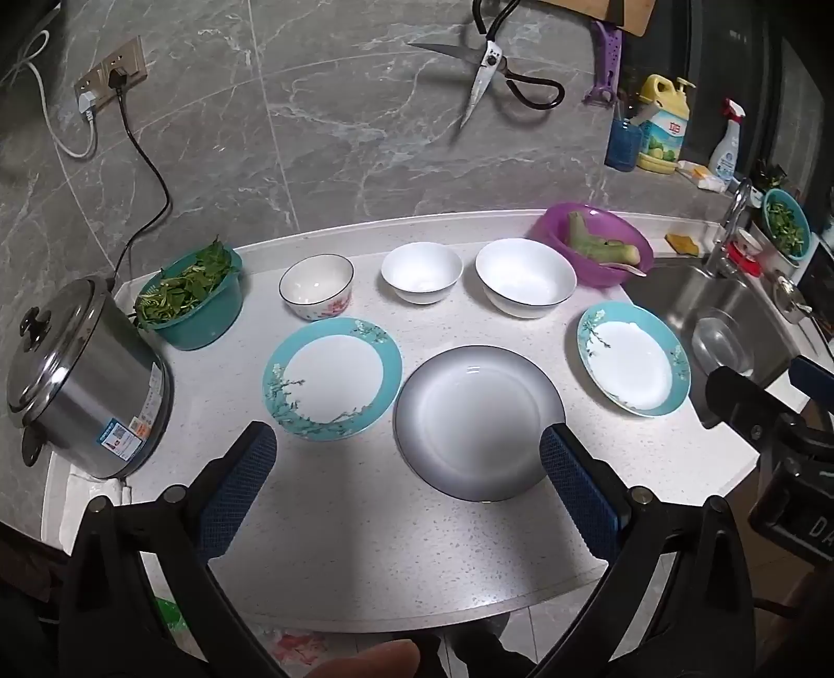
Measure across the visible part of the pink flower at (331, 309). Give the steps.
Actual span ≈ 4.8 cm
Edges: (320, 315), (349, 301)
Span in the image = √((349 − 320)² + (315 − 301)²) = 32 px
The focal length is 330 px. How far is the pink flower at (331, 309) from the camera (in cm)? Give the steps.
Distance from the camera = focal length × actual span ÷ span in the image = 330 × 4.8 ÷ 32 = 49.5 cm
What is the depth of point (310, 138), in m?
0.415
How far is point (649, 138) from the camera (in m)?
0.464
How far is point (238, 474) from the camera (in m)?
0.076
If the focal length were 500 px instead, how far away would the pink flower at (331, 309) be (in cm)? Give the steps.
Distance from the camera = focal length × actual span ÷ span in the image = 500 × 4.8 ÷ 32 = 75.0 cm
